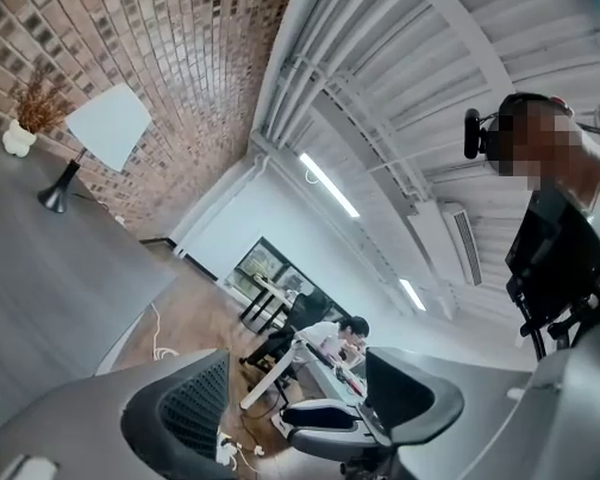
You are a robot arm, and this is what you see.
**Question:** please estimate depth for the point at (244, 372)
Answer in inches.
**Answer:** 59.2 inches or so.

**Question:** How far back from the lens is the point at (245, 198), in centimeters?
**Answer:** Around 332.3 centimeters.

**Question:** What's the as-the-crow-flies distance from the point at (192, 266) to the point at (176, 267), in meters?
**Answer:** Around 0.589 meters.

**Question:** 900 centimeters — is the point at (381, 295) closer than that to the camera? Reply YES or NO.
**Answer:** YES.

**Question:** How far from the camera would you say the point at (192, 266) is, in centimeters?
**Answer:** It's 301.4 centimeters away.

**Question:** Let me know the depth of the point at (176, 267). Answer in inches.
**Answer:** About 95.9 inches from the camera.

